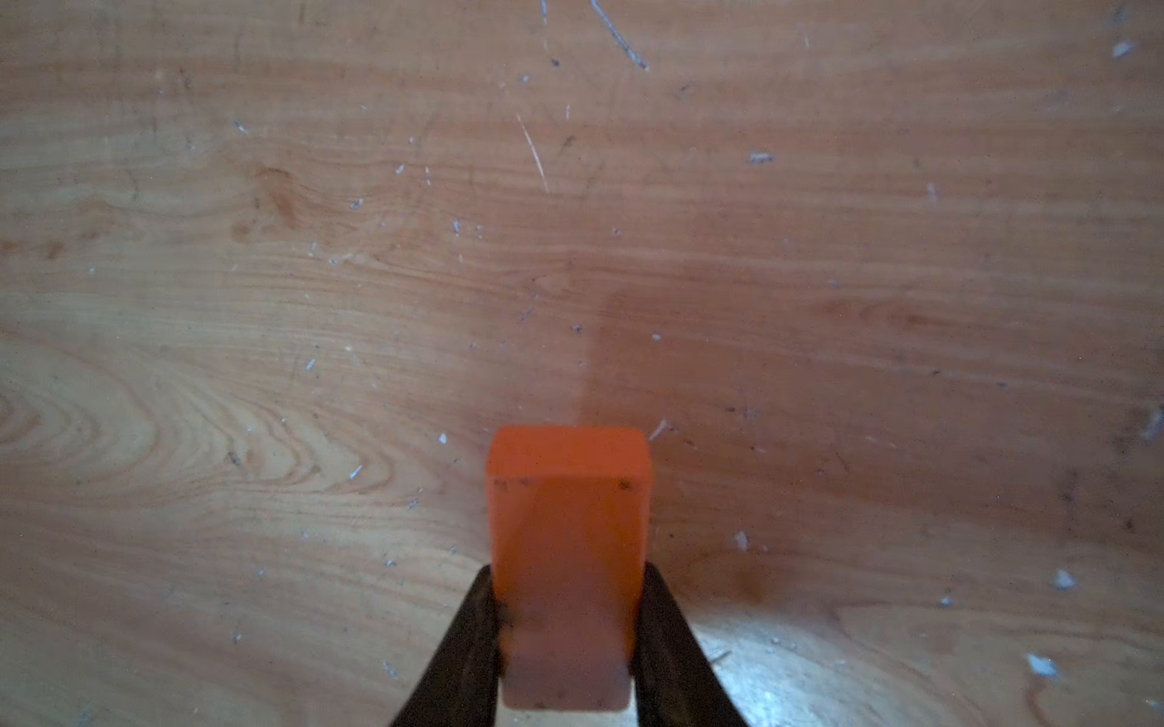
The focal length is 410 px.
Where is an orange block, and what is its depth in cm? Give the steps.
Location: (571, 480)
Edge pixels: (492, 568), (643, 568)
Size in pixels = 643 - 492 = 151 px
Actual size ~ 2.9 cm
Distance = focal length * actual size / size in pixels = 410 * 2.9 / 151 = 7.9 cm
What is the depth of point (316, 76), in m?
0.139
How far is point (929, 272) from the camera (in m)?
0.095
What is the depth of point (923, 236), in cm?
9.6
